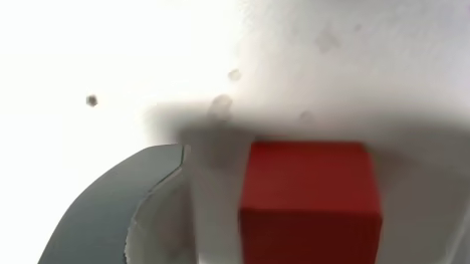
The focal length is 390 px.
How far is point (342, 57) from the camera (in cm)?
11.9
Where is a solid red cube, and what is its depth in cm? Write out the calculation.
Pixel: (309, 204)
Endpoints: (239, 213), (381, 226)
Span in the image = √((381 − 239)² + (226 − 213)²) = 143 px
Physical span ≈ 3.8 cm
Depth = focal length × physical span / span in the image = 390 × 3.8 / 143 = 10.4 cm
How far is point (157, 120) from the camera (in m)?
0.148
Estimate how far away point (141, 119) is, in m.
0.149
